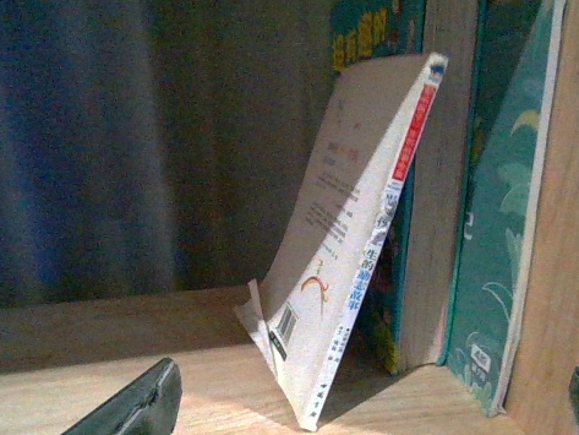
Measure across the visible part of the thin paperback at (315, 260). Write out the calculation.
Physical span ≈ 20.3 cm
Opposite edges: (273, 375), (389, 58)
Apparent span = √((389 - 273)² + (375 - 58)²) = 338 px
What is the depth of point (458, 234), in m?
0.302
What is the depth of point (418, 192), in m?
0.285
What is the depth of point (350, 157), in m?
0.283
